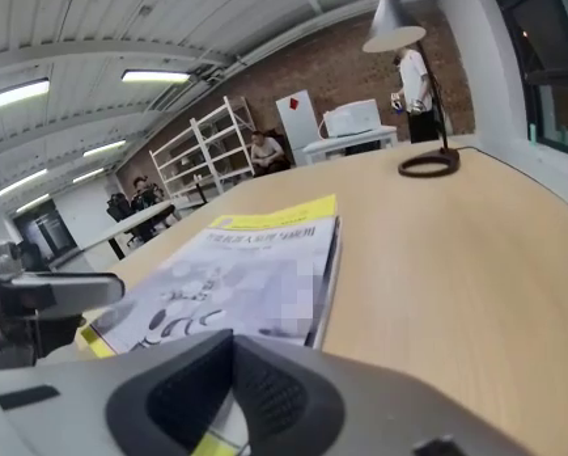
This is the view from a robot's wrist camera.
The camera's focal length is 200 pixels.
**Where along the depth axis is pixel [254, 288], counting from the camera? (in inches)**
6.0 inches

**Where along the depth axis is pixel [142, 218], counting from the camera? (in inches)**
52.4 inches

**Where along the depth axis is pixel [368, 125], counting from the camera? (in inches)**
63.3 inches

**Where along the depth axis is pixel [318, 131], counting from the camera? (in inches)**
115.7 inches

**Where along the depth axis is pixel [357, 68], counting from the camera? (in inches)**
107.2 inches

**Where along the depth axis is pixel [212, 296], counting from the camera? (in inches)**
6.1 inches

